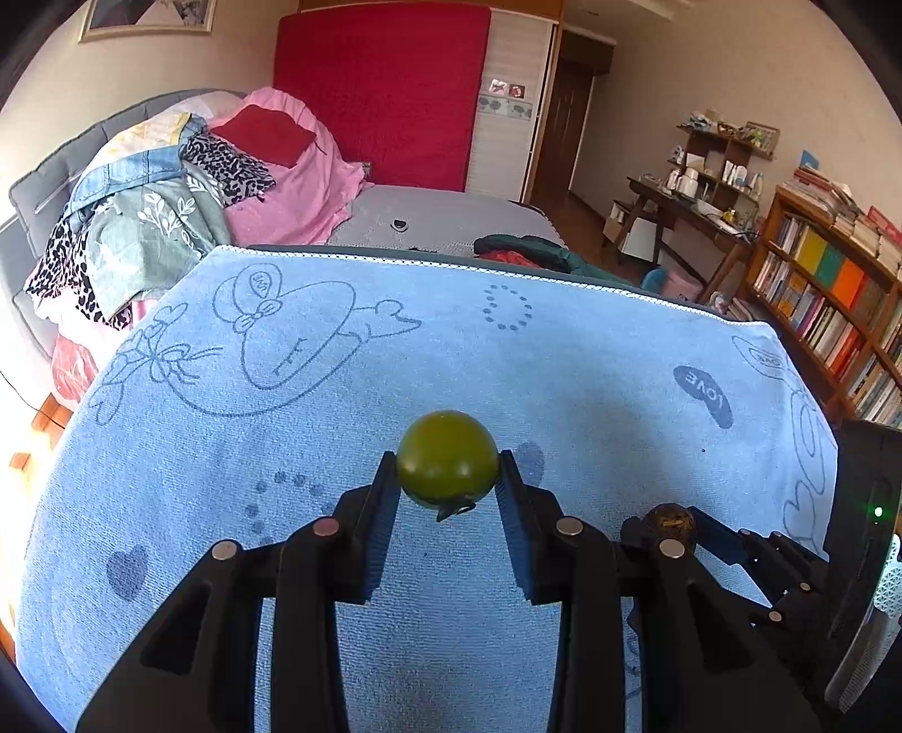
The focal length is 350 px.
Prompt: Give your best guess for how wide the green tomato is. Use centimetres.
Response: 3.3 cm

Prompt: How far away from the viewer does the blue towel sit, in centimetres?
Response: 19.6 cm

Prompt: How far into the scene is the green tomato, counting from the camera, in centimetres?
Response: 10.6 cm

